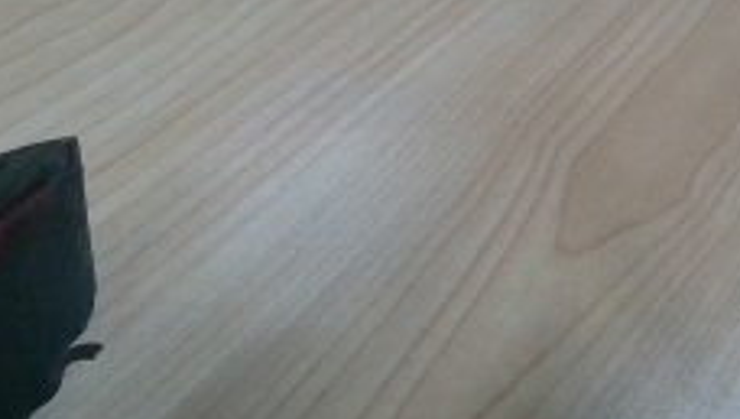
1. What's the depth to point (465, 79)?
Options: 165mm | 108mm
165mm
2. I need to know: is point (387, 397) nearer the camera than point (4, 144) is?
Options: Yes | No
Yes
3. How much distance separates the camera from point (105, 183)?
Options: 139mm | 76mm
139mm
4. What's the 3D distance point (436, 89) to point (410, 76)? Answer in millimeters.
7mm
